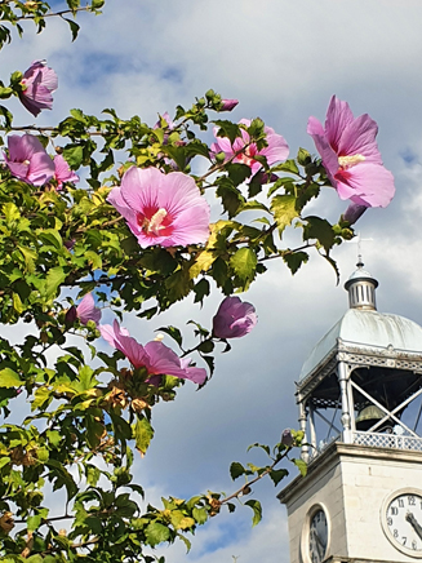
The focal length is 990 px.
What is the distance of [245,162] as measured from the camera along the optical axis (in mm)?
3172

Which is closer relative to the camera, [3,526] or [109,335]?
[109,335]

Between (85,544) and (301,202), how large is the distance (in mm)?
1599

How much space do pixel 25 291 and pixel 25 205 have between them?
2.75ft

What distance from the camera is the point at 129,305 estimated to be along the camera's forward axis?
4.18m

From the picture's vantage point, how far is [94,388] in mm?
3156

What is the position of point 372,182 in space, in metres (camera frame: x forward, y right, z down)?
(2.87, 0.46, -0.28)

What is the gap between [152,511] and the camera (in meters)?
4.01

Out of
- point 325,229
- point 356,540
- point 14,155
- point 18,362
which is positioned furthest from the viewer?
point 356,540

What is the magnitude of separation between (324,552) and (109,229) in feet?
84.2

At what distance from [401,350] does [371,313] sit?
6.40ft

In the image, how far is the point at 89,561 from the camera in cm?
380

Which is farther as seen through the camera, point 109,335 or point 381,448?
point 381,448

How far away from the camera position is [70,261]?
139 inches

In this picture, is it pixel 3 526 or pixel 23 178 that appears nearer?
pixel 3 526

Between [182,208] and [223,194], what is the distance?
163 mm

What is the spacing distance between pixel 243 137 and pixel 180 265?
566 mm

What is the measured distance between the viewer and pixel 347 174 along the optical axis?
2.86 meters

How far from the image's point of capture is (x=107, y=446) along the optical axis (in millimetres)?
3584

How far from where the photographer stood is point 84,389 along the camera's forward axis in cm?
314

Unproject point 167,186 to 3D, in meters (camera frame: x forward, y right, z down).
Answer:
(2.84, -0.13, -0.27)

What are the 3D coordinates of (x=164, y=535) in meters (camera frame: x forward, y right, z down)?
(3.84, -0.18, 0.99)

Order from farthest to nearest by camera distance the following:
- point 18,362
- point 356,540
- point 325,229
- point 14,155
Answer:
point 356,540, point 14,155, point 18,362, point 325,229
